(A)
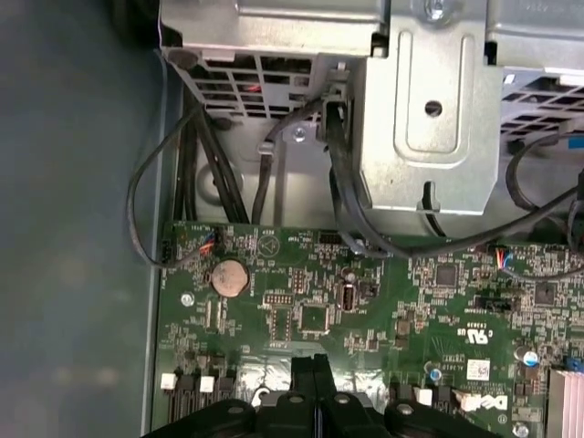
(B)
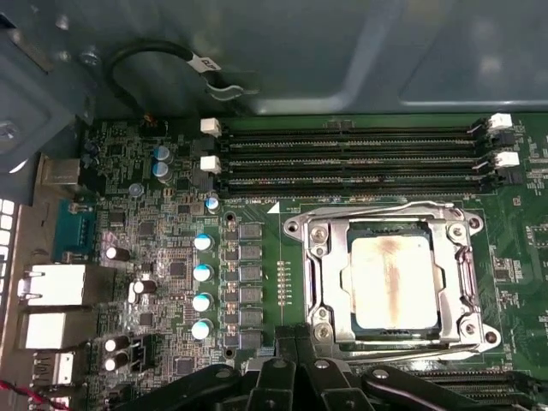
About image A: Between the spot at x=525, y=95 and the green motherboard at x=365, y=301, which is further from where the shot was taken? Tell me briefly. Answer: The farther one is the green motherboard at x=365, y=301.
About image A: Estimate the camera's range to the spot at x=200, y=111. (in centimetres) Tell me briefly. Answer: Approximately 20.3 cm.
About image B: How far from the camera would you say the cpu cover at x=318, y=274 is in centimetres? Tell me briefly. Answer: The depth is 16.5 cm.
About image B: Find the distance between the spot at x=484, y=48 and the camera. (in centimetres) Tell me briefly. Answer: Maybe 14.0 cm.
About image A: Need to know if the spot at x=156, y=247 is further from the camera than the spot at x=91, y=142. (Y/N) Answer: Y
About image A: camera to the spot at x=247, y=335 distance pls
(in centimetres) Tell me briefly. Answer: Depth: 20.5 cm.
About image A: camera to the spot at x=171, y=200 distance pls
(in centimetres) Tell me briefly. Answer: I'd say 21.4 cm.
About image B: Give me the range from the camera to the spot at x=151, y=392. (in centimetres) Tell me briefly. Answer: 9.3 cm.
